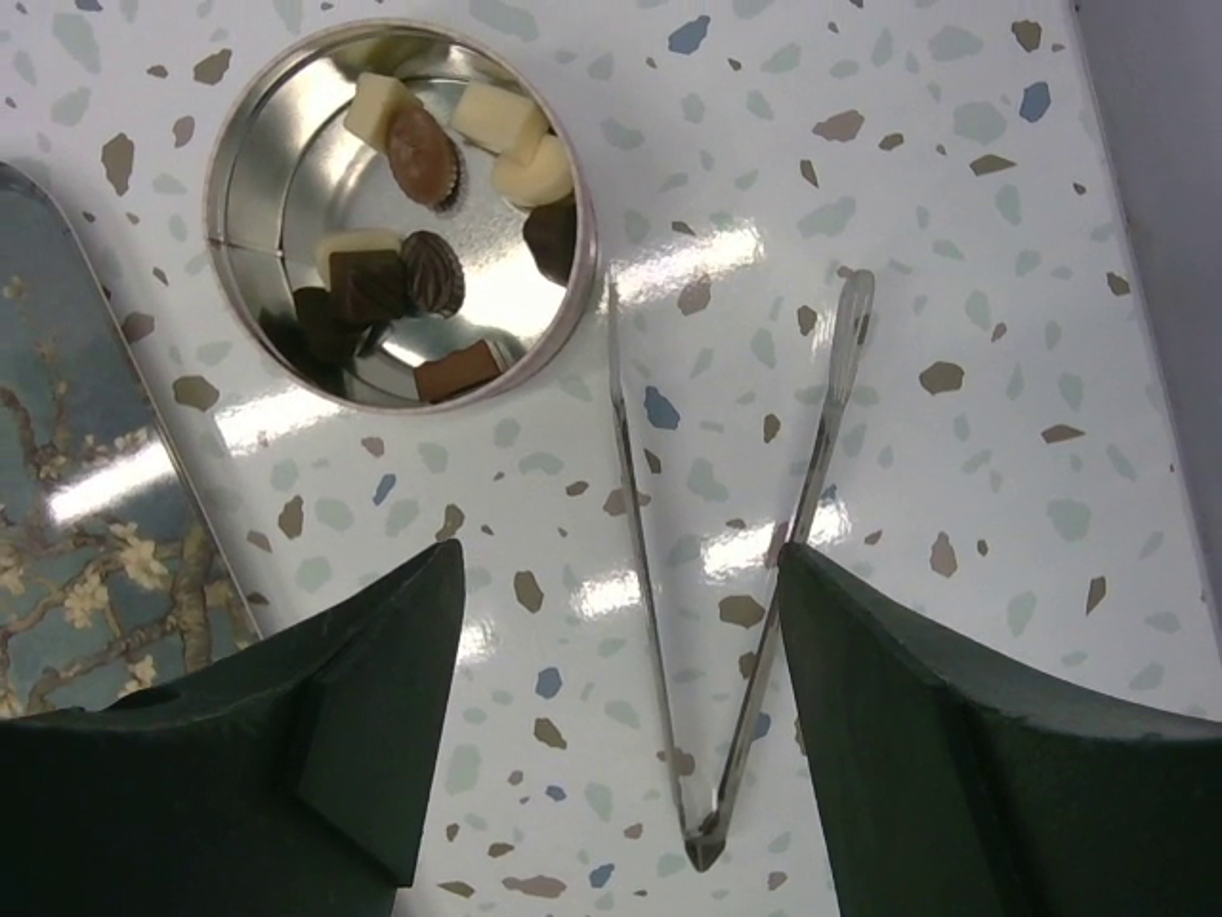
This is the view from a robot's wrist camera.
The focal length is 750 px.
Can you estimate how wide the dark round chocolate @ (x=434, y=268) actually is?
That'd be about 2.2 centimeters.
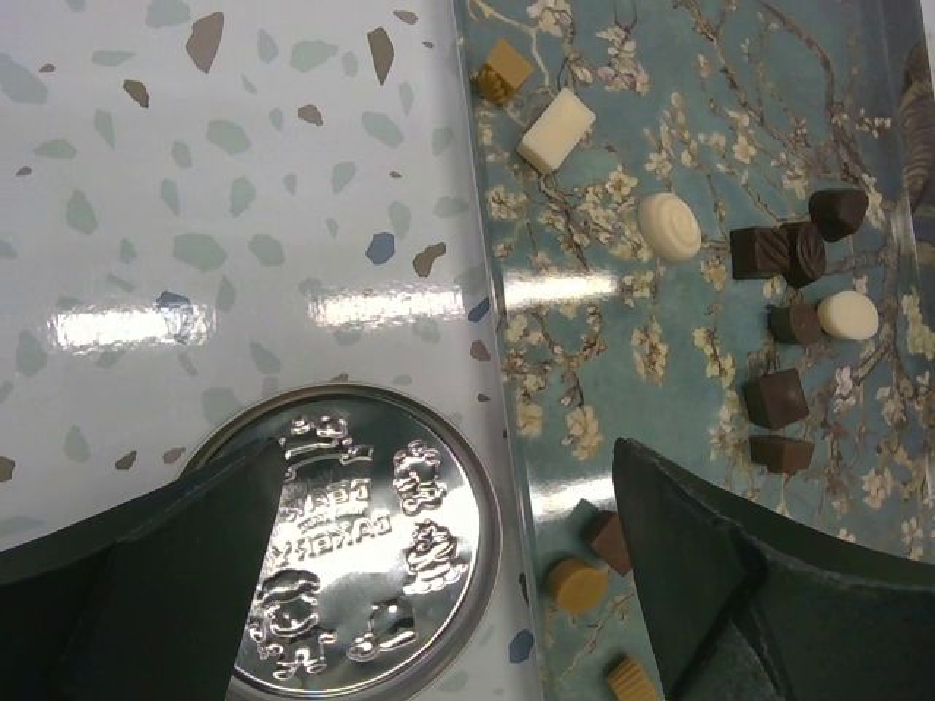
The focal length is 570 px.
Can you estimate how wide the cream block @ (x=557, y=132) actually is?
That'd be about 2.0 centimeters.
